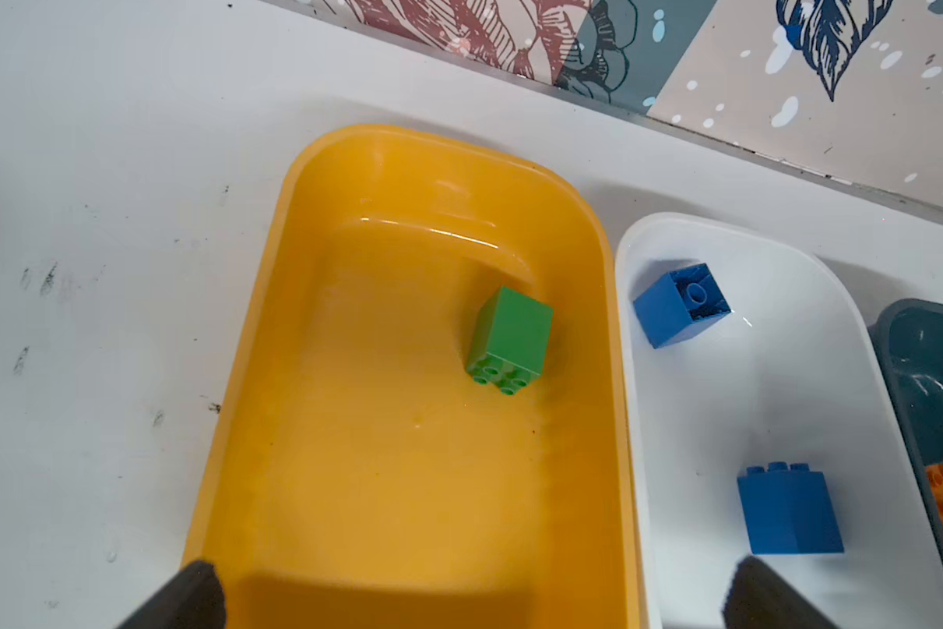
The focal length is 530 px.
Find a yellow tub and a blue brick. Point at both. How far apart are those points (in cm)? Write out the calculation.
Yellow tub: pixel (414, 515), depth: about 25.0 cm
Blue brick: pixel (788, 505), depth: about 27.7 cm
Offset across the image: about 19.4 cm
Depth offset = 27.7 - 25.0 = 2.7 cm
Total distance = sqrt(offset across the image^2 + depth offset^2) = sqrt(19.4^2 + 2.7^2) = 19.6 cm
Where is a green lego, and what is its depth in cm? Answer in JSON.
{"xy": [512, 326], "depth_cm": 27.1}
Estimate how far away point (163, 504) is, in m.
0.23
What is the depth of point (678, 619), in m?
0.27
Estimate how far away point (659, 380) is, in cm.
32.1
